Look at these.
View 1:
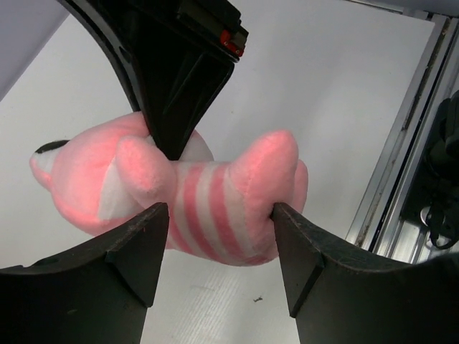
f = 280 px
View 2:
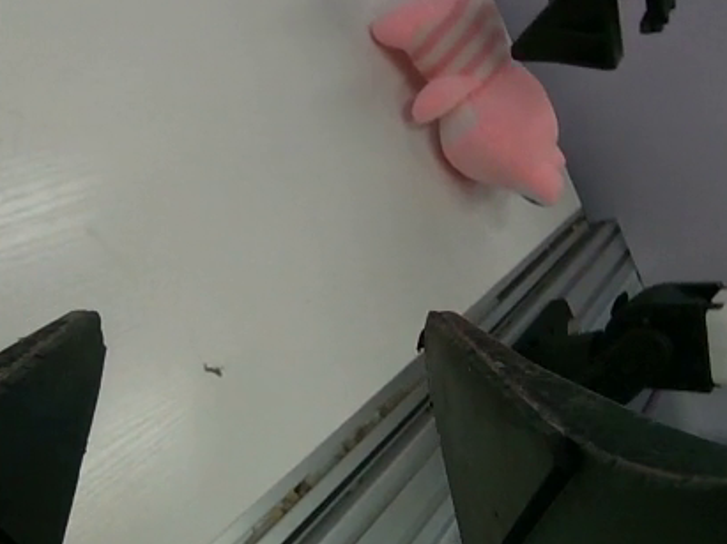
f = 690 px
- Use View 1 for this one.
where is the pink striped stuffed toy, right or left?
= left
